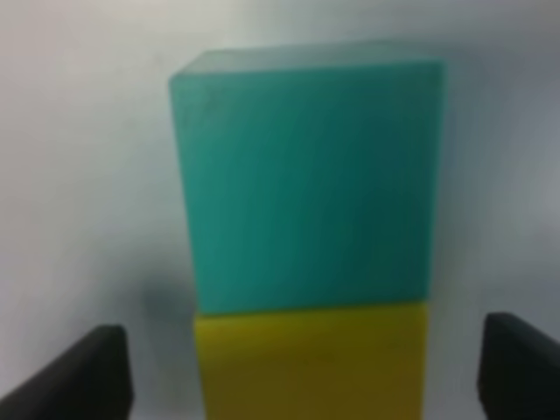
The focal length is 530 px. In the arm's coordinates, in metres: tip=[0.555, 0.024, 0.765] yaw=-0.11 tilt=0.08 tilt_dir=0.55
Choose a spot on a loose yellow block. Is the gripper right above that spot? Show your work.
Loose yellow block: at (311, 362)
Where the gripper would land: (298, 348)
Offset right in the image ~ 0.001 m
Offset up in the image ~ 0.009 m, after correcting for the viewing angle (in raw pixels, the point is below the landing spot)
Image right, in the arm's axes = (cos(yaw), sin(yaw)) = (cos(-0.11), sin(-0.11)) = (0.994, -0.110)
Image up, in the arm's axes = (-sin(yaw), cos(yaw)) = (0.110, 0.994)
Move = offset right * image right + offset up * image up = 0.001 * (0.994, -0.110) + 0.009 * (0.110, 0.994) = (0.002, 0.009) m
New position = tip + move = (0.555, 0.024) + (0.002, 0.009) = (0.557, 0.033) m
Length of the move = sqrt(0.002**2 + 0.009**2) = 0.009 m
Lined up (within 0.02 m)? 0.009 < 0.02, so yes
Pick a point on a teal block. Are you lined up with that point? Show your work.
Teal block: at (306, 175)
Where the gripper would land: (298, 348)
Offset right in the image ~ 0.000 m
Offset up in the image ~ 0.046 m
Image right, in the arm's axes = (cos(yaw), sin(yaw)) = (cos(-0.11), sin(-0.11)) = (0.994, -0.110)
Image up, in the arm's axes = (-sin(yaw), cos(yaw)) = (0.110, 0.994)
Move = offset right * image right + offset up * image up = 0.000 * (0.994, -0.110) + 0.046 * (0.110, 0.994) = (0.005, 0.046) m
New position = tip + move = (0.555, 0.024) + (0.005, 0.046) = (0.560, 0.070) m
Length of the move = sqrt(0.005**2 + 0.046**2) = 0.046 m
Lined up (within 0.02 m)? 0.046 >= 0.02, so no
